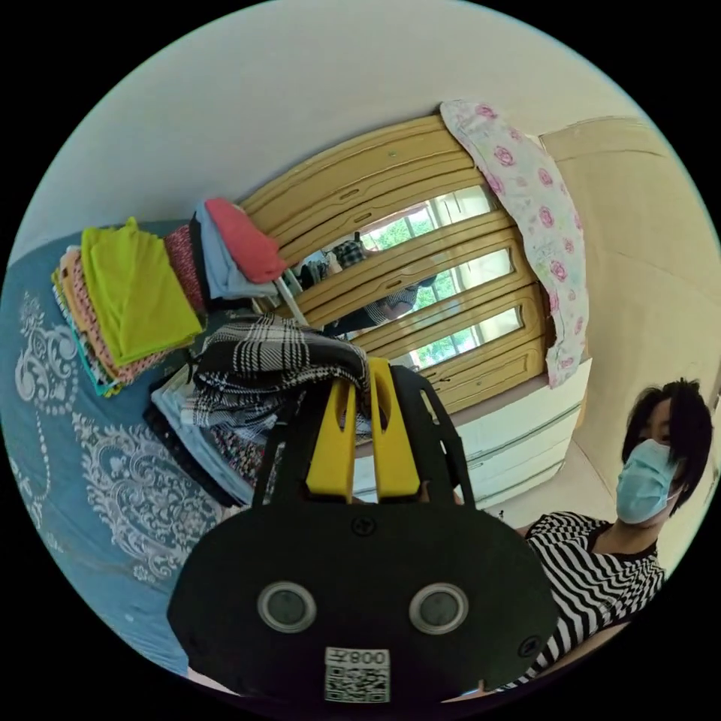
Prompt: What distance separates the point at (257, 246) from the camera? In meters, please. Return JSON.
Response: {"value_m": 0.526}

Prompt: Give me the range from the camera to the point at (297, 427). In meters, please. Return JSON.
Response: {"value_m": 0.081}

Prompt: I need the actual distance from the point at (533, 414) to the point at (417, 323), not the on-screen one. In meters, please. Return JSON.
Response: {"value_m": 1.165}

